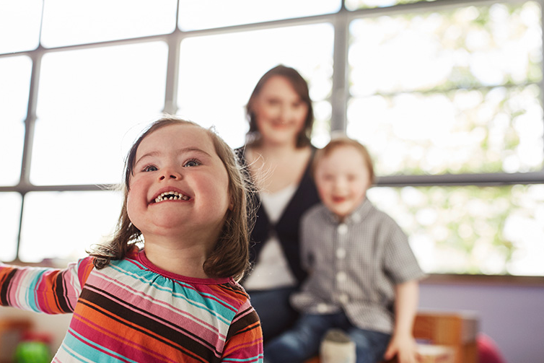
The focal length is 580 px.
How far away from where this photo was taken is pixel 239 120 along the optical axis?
126 cm

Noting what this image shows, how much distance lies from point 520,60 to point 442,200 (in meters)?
0.78

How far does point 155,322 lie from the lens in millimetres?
521

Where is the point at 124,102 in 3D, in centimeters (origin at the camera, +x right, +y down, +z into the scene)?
(-54, -29, 212)

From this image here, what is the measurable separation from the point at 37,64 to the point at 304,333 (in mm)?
1326

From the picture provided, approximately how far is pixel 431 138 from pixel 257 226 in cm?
197

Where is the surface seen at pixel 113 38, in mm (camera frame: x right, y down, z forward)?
(-638, -575, 2318)

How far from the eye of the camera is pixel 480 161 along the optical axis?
2.88m

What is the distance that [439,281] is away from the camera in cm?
277

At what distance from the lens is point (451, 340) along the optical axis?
4.16 ft

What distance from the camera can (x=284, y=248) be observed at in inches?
50.8

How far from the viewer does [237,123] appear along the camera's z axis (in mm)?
1190

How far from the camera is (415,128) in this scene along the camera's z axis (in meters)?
2.98

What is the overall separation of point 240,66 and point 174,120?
7.15ft

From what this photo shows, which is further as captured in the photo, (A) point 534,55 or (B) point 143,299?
(A) point 534,55

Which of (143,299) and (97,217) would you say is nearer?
(143,299)

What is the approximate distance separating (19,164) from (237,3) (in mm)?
1651

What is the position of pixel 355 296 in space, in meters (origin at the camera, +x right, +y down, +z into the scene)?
(0.17, 0.23, 1.19)

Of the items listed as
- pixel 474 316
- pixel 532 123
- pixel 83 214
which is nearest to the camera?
pixel 474 316

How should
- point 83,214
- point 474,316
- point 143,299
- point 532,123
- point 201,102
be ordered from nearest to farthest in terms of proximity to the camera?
point 143,299 → point 474,316 → point 201,102 → point 83,214 → point 532,123

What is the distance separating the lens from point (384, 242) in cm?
121

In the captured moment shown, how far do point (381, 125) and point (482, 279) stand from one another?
902 mm

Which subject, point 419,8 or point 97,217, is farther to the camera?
point 419,8
